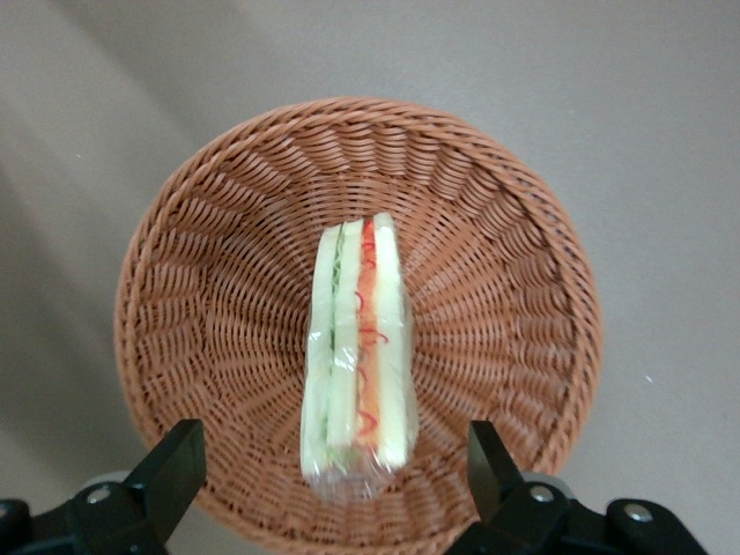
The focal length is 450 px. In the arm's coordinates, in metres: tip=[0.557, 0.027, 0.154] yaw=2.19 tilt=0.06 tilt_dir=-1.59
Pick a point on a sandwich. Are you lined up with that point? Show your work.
Sandwich: at (355, 360)
Going straight down, the gripper lands at: (352, 378)
Error right in the picture ≈ 0.001 m
Error up in the picture ≈ 0.007 m
Picture right, in the arm's axes = (cos(yaw), sin(yaw)) = (cos(2.19), sin(2.19)) = (-0.580, 0.814)
Picture up, in the arm's axes = (-sin(yaw), cos(yaw)) = (-0.814, -0.580)
Move = error right * picture right + error up * picture up = 0.001 * (-0.580, 0.814) + 0.007 * (-0.814, -0.580) = (-0.006, -0.003) m
Target = tip + move = (0.557, 0.027) + (-0.006, -0.003) = (0.551, 0.024) m
Distance to move = sqrt((-0.006)^2 + (-0.003)^2) = 0.007 m
Lined up (within 0.02 m)? 0.007 < 0.02, so yes
